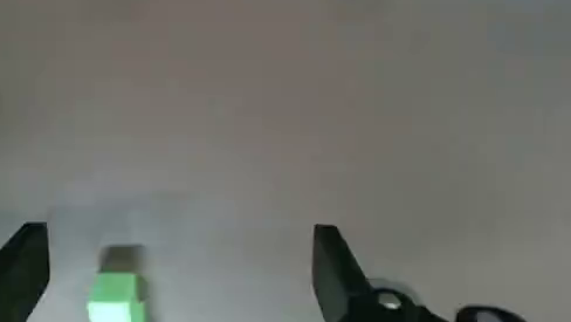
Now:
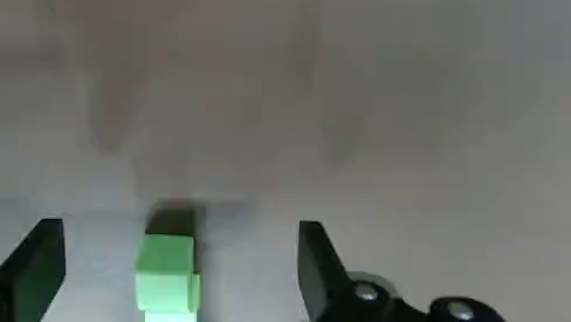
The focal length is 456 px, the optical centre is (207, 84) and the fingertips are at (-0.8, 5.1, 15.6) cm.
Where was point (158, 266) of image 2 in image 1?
[108, 295]
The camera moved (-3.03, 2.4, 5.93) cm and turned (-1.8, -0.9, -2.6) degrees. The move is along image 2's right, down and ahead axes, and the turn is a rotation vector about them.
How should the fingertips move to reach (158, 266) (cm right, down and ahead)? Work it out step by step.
Match in image 1: (108, 295)
Lens distortion: small
With the camera's turn undone = (108, 295) rotated by (1.8, 0.9, 2.6) degrees = (108, 273)
Shift in x = 108 - 158 = -50 px
Pixels from centre = 108 - 207 = -99 px
Depth = (focal length × move right - pixels from centre × move ahead) / shift = (456 × (-3.03) - (-99) × 5.93) / (-50) = (-1381.68 - (-587.07)) / (-50) = -794.61 / (-50) = 15.9 cm
Right of the camera = (x - centre x) × depth / focal length = (158 - 207) × 15.9 / 456 = -1.7 cm
Down from the camera = (y - centre y) × depth / focal length = (266 - 84) × 15.9 / 456 = 6.3 cm
From the fingertips = (right, down, depth) - fingertips = (-1.7, 6.3, 15.9) - (-0.8, 5.1, 15.6) = (-0.9, 1.2, 0.3) cm
Between the fingers? maybe
